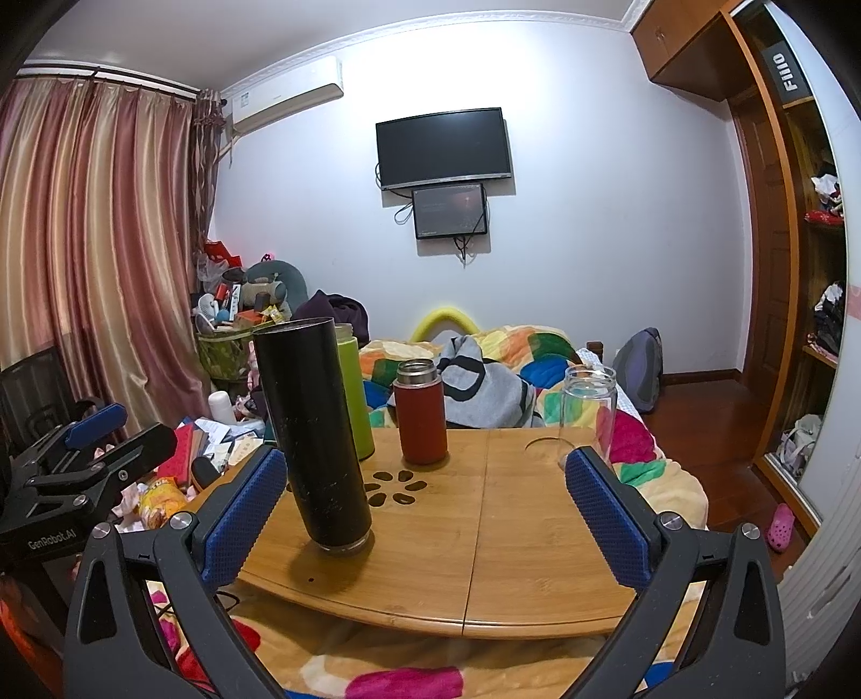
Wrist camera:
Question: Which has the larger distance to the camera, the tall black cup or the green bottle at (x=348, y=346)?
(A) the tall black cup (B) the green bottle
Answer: B

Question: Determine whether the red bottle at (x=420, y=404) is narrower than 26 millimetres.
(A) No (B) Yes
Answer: A

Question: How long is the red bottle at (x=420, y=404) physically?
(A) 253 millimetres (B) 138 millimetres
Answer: B

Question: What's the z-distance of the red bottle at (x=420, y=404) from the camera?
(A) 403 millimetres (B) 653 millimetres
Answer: A

